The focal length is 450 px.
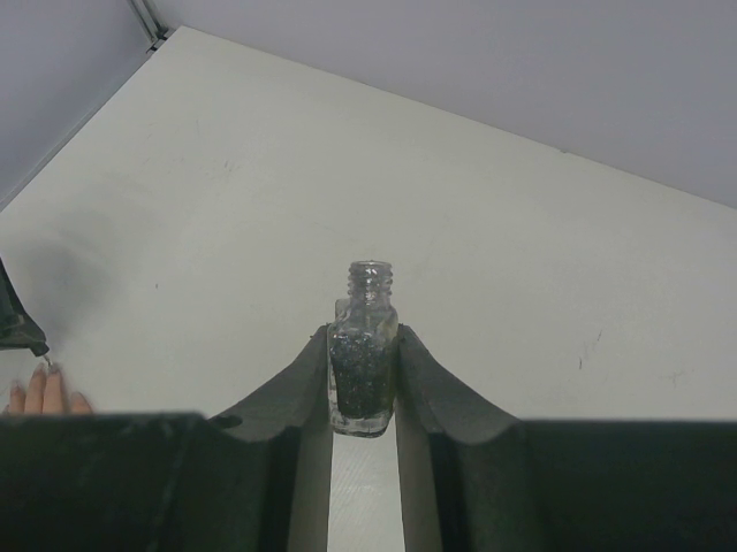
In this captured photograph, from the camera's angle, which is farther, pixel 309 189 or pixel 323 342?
pixel 309 189

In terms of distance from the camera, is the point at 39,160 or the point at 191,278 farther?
the point at 39,160

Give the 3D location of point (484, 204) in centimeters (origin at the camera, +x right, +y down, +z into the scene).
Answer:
(15.5, -10.5, 60.9)

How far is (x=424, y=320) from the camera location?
0.544 meters

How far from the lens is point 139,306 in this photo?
573mm

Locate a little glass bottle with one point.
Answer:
(370, 286)

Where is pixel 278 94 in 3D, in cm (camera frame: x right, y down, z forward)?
(-14.8, -30.0, 71.8)

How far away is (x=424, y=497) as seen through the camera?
0.220ft

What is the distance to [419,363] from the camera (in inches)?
4.20

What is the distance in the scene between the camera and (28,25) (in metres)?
0.659

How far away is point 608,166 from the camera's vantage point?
2.049ft

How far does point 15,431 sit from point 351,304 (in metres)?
0.092

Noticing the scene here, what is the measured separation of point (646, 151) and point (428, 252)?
313 millimetres

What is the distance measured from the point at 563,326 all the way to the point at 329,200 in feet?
1.125

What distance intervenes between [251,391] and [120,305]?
0.713 ft

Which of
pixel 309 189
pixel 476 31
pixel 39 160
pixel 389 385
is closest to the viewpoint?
pixel 389 385

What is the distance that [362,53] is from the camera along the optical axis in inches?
26.20

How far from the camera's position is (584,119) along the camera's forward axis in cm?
58.3
